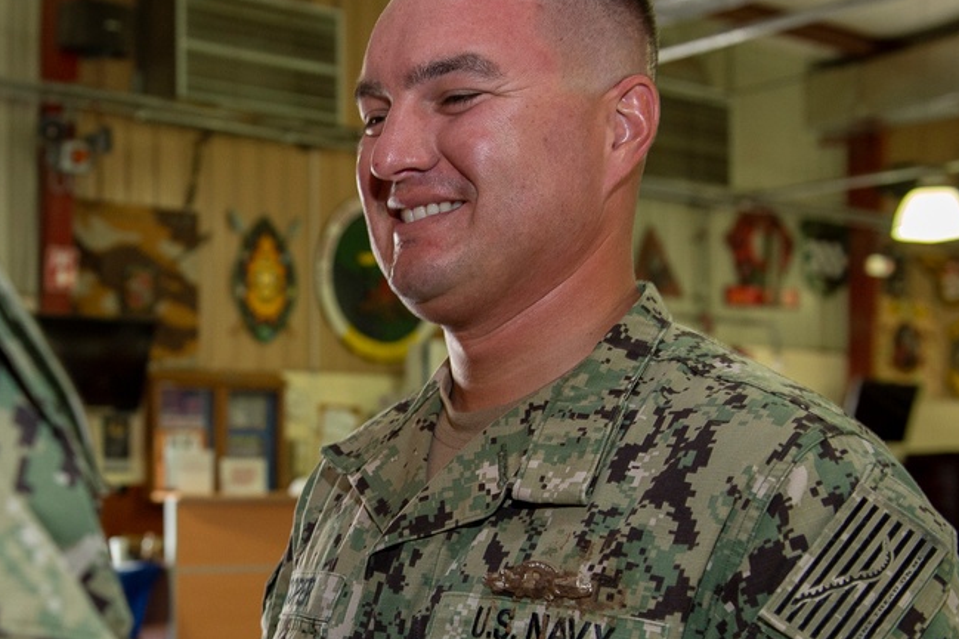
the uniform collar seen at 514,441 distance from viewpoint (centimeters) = 130
